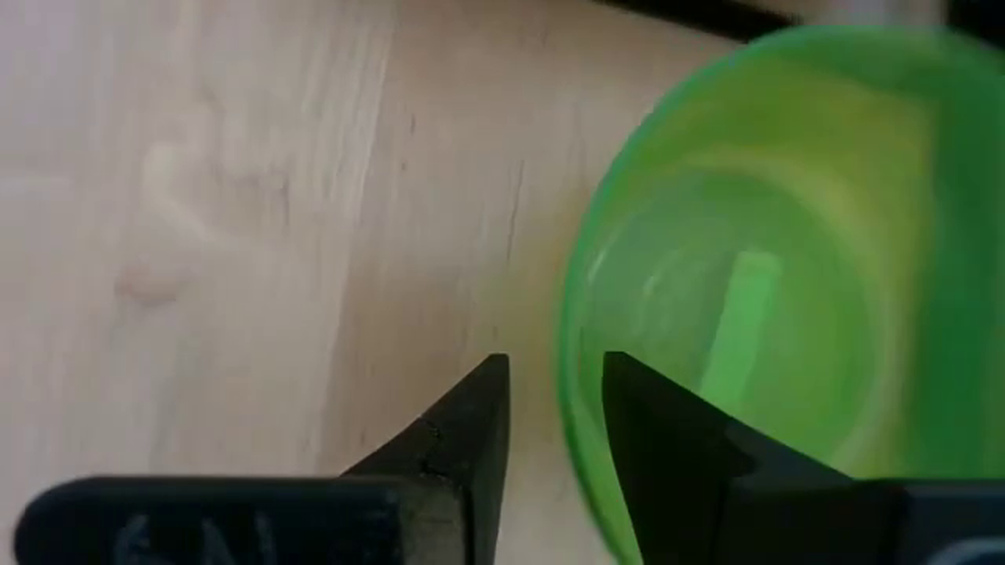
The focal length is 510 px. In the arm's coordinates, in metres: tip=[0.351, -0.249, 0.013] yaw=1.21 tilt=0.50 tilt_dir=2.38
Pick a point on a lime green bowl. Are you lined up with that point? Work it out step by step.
Lime green bowl: pixel (785, 267)
Spot straight below the gripper: (530, 369)
Error right in the picture ~ 0.067 m
Error up in the picture ~ 0.026 m
Picture right, in the arm's axes = (cos(yaw), sin(yaw)) = (cos(1.21), sin(1.21)) = (0.353, 0.936)
Picture up, in the arm's axes = (-sin(yaw), cos(yaw)) = (-0.936, 0.353)
Move = error right * picture right + error up * picture up = 0.067 * (0.353, 0.936) + 0.026 * (-0.936, 0.353) = (-0.001, 0.072) m
New position = tip + move = (0.351, -0.249) + (-0.001, 0.072) = (0.350, -0.177) m
Length of the move = sqrt((-0.001)**2 + 0.072**2) = 0.072 m
Lined up (within 0.02 m)? 0.072 >= 0.02, so no
